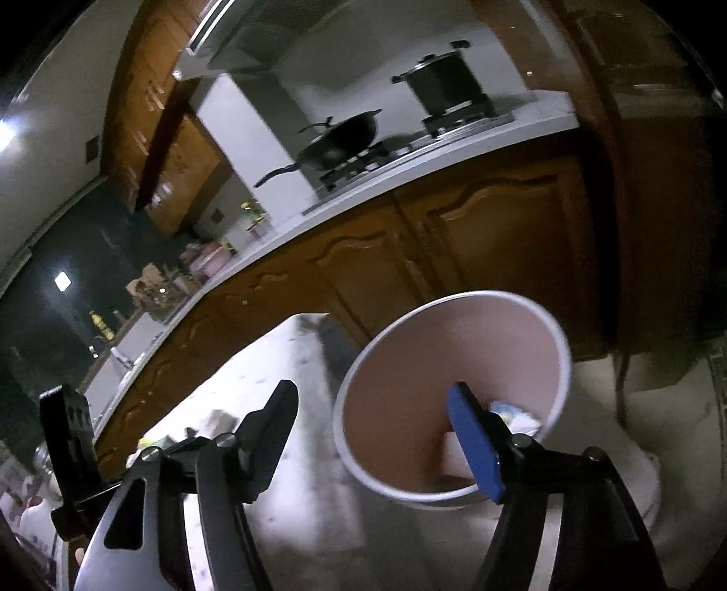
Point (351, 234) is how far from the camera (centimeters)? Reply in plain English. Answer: Point (351, 234) appears at a camera distance of 77.9 centimeters.
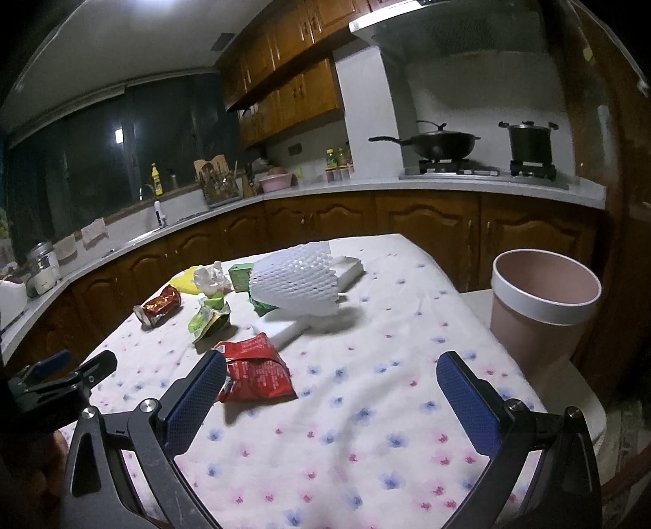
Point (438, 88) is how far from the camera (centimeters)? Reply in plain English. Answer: Point (438, 88) appears at a camera distance of 101.2 centimeters.
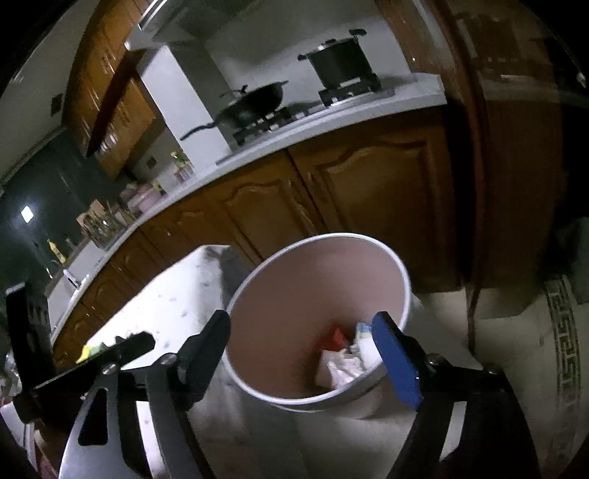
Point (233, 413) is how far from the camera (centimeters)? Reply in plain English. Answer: Point (233, 413) appears at a camera distance of 20.2 centimeters.
